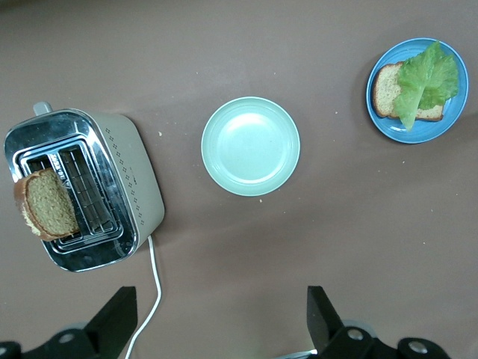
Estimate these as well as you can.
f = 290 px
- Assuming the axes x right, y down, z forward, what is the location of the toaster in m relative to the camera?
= (-0.182, -0.004, 0.495)
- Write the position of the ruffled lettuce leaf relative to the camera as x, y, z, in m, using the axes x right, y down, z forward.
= (0.345, -0.199, 0.531)
